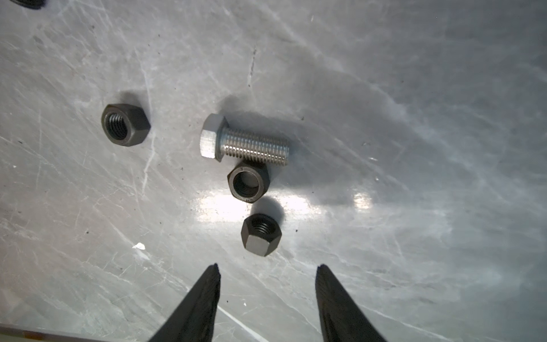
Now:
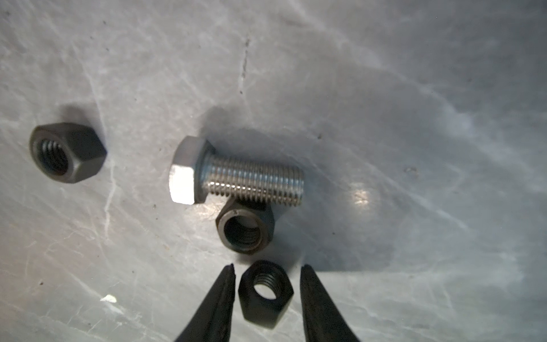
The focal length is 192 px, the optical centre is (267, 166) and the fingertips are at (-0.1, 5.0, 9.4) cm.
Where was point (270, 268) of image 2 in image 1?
[265, 219]
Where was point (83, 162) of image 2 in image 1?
[136, 131]
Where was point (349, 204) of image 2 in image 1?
[323, 169]
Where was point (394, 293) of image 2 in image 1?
[358, 242]
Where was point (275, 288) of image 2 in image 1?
[268, 230]
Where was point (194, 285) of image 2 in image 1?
[207, 234]
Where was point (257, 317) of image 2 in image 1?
[253, 246]
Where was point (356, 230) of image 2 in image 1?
[329, 190]
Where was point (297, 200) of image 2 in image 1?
[284, 161]
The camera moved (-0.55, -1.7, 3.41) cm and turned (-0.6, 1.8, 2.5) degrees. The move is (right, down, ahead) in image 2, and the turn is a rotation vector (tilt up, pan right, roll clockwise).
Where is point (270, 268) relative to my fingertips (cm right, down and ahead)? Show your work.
In image 1: (265, 219)
Lens distortion: small
Without the rotation = (265, 219) rotated by (0.6, -1.8, -2.5) degrees = (261, 217)
Shift in y = 217 - 268 = -51 px
Pixels from centre = 217 - 166 = 51 px
Depth = (focal length × move down - pixels from centre × move ahead) / shift = (192 × (-1.7) - 51 × 3.41) / (-51) = (-326.4 - 173.91) / (-51) = -500.31 / (-51) = 9.8 cm
Right of the camera ≈ 0.2 cm
Down from the camera ≈ 4.9 cm
Offset = (right, down, depth) - fingertips = (0.2, 4.9, 9.8) - (-0.1, 5.0, 9.4) = (0.3, -0.1, 0.4) cm
Between the fingers? yes
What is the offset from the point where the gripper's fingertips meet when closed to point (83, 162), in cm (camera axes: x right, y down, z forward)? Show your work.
In image 1: (136, 131)
Lens distortion: small
Without the rotation = (136, 131) rotated by (0.6, -1.8, -2.5) degrees = (125, 134)
Shift in x = 125 - 83 = 42 px
Pixels from centre = 125 - 267 = -142 px
Depth = (focal length × move right - pixels from centre × move ahead) / shift = (192 × (-0.55) - (-142) × 3.41) / 42 = (-105.6 - (-484.22)) / 42 = 378.62 / 42 = 9.0 cm
Right of the camera = (x - centre x) × depth / focal length = (83 - 267) × 9.0 / 192 = -8.6 cm
Down from the camera = (y - centre y) × depth / focal length = (162 - 166) × 9.0 / 192 = -0.2 cm
Offset = (right, down, depth) - fingertips = (-8.6, -0.2, 9.0) - (-0.1, 5.0, 9.4) = (-8.5, -5.2, -0.4) cm
Between the fingers? no
